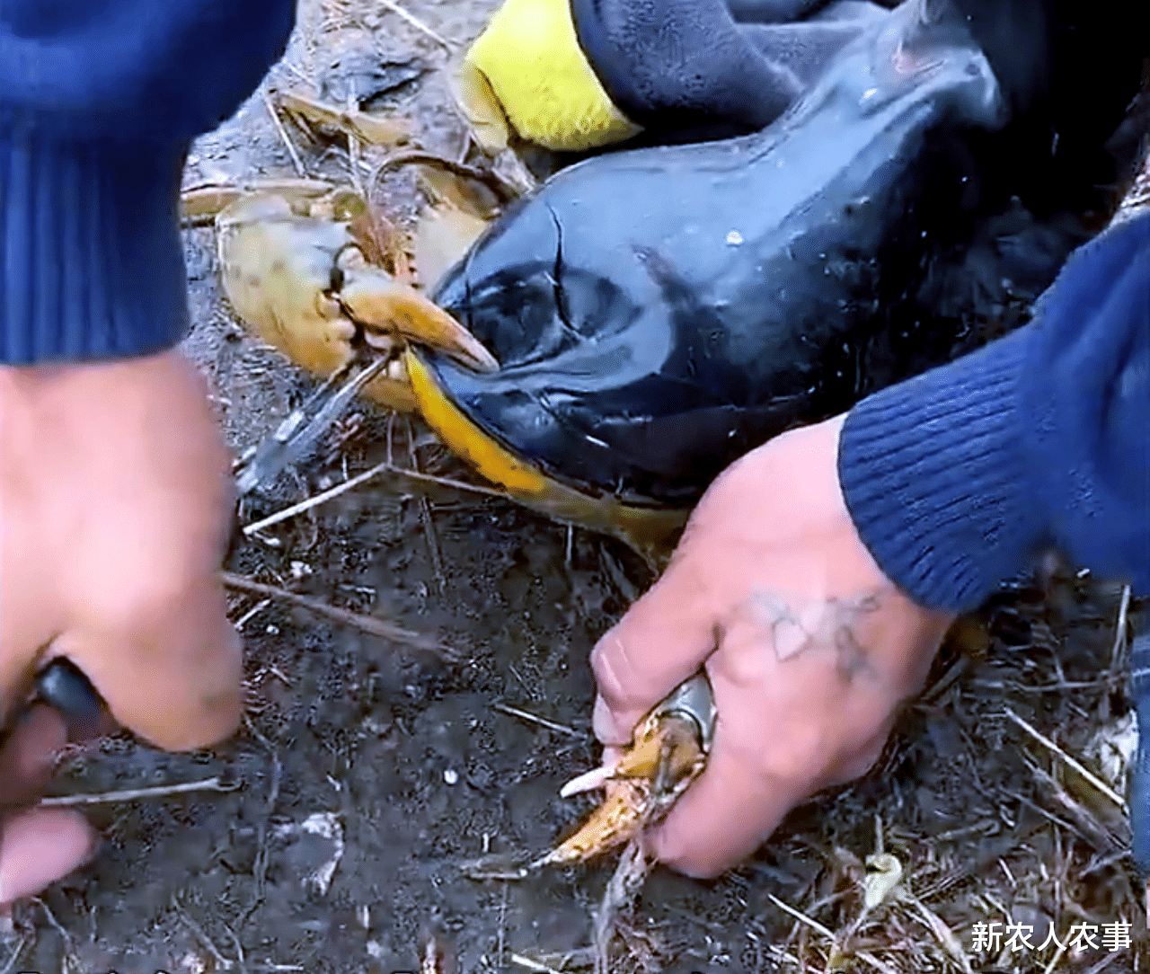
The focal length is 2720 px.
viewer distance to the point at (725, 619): 720 millimeters
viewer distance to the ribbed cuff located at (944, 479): 680 millimeters
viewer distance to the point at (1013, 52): 794 millimeters
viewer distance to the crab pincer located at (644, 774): 732 millimeters
